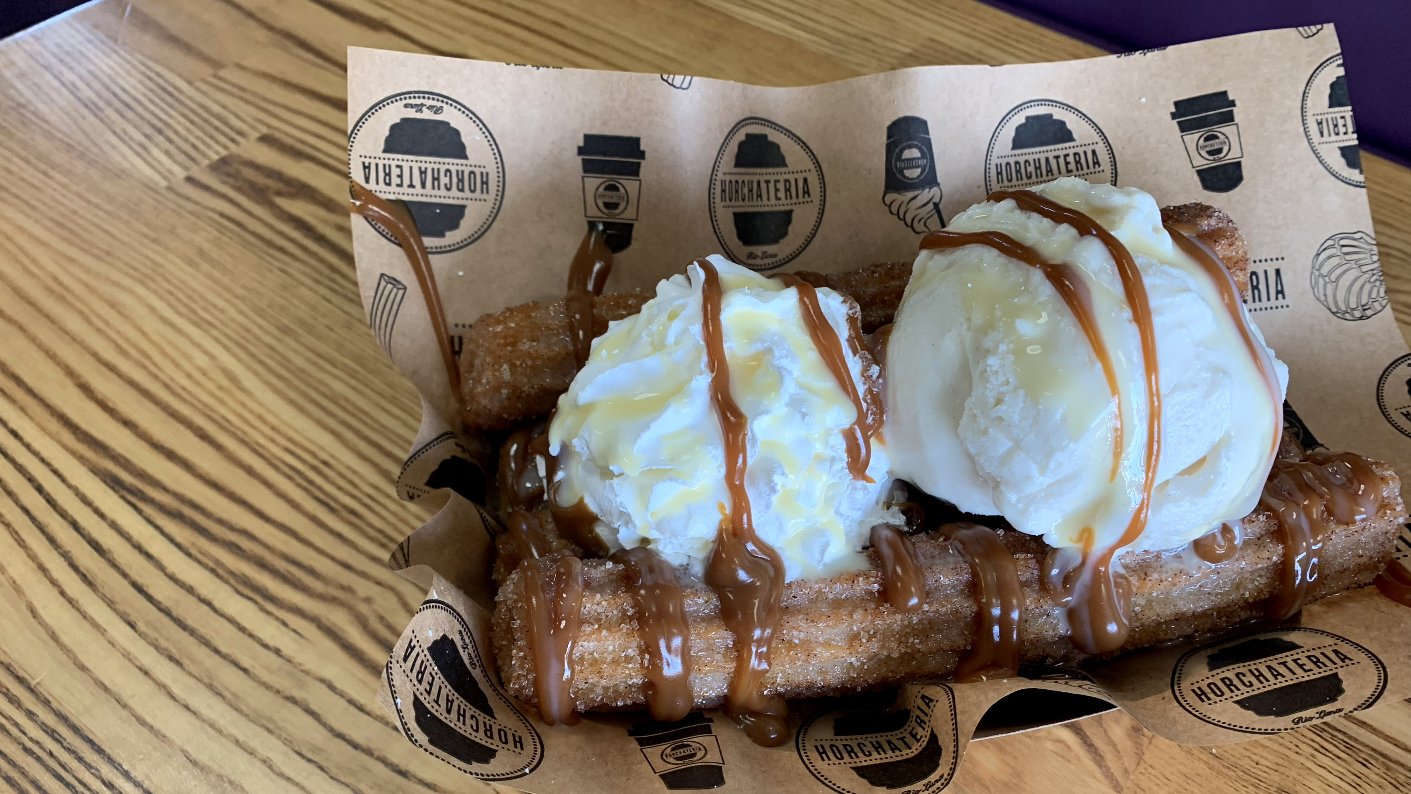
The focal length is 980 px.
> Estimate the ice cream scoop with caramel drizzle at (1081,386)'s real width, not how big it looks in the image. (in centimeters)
Around 6.4 centimeters, I'd say.
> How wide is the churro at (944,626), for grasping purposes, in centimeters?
Maybe 2.3 centimeters.
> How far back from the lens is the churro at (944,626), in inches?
Estimated at 6.5 inches.
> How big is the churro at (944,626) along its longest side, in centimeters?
Somewhere around 15.2 centimeters.
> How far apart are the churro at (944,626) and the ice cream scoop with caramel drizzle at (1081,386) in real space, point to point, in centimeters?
Around 4.7 centimeters.
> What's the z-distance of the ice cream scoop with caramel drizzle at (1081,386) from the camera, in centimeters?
Looks like 15.0 centimeters.
